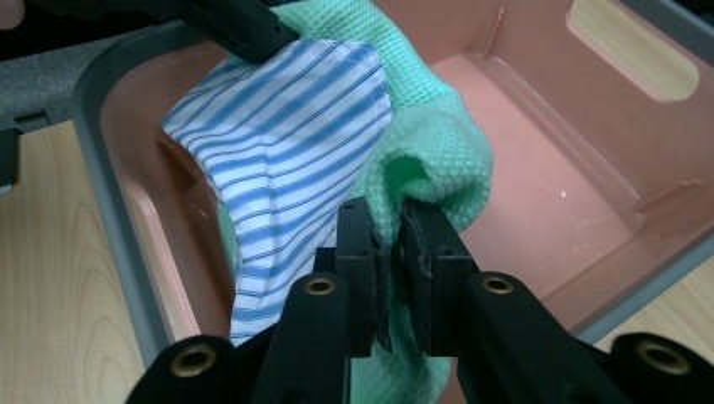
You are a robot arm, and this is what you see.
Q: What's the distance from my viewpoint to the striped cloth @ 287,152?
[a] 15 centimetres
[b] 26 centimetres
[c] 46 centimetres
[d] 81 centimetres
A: a
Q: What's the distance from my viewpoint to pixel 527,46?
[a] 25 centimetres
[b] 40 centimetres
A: a
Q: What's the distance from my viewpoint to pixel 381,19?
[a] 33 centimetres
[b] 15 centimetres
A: b
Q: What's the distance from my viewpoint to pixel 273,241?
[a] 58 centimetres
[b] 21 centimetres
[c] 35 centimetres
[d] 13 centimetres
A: d
